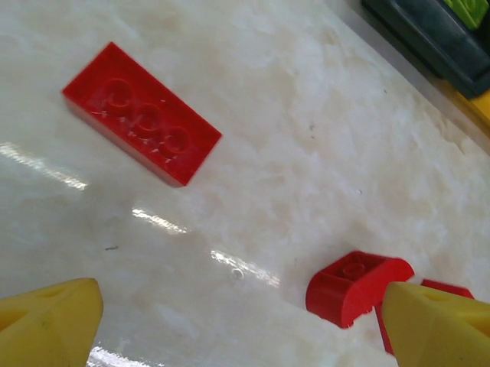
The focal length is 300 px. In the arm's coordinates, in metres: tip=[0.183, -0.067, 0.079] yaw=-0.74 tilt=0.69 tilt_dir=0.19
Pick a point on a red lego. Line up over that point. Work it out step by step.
Red lego: pixel (115, 95)
Going straight down, the gripper lands at: (182, 260)
Error right in the picture ≈ -0.037 m
Error up in the picture ≈ 0.076 m
Picture right, in the arm's axes = (cos(yaw), sin(yaw)) = (cos(-0.74), sin(-0.74)) = (0.738, -0.674)
Picture up, in the arm's axes = (-sin(yaw), cos(yaw)) = (0.674, 0.738)
Move = error right * picture right + error up * picture up = -0.037 * (0.738, -0.674) + 0.076 * (0.674, 0.738) = (0.024, 0.081) m
Target = tip + move = (0.183, -0.067) + (0.024, 0.081) = (0.207, 0.014) m
Distance to move = sqrt(0.024^2 + 0.081^2) = 0.084 m
Lined up already (within 0.02 m)? 0.084 >= 0.02, so no
